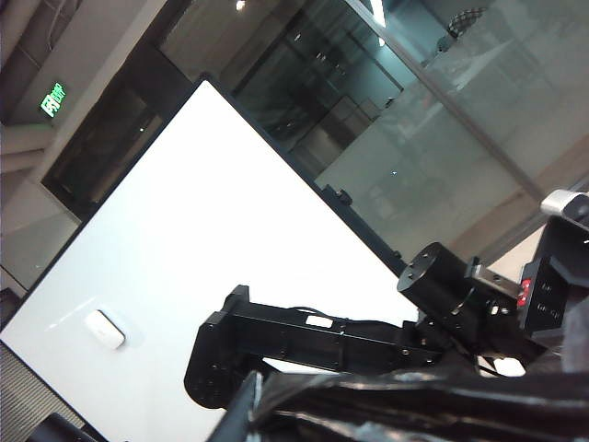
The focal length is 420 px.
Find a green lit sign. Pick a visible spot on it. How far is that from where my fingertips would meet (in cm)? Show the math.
Where the fingertips would meet: at (260, 382), depth ≈ 9.6 cm
Green lit sign: at (54, 100), depth ≈ 286.9 cm
Ahead = object depth - fingertip depth = 286.9 - 9.6 = 277.3 cm
Right of the fingertips ≈ -166.3 cm
Down from the fingertips ≈ -84.7 cm
Distance = sqrt(ahead^2 + right^2 + down^2) = sqrt(277.3^2 + (-166.3)^2 + (-84.7)^2) = 334.3 cm
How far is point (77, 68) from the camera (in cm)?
277.2
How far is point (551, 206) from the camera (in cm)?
33.7
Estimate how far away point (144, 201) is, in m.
1.157
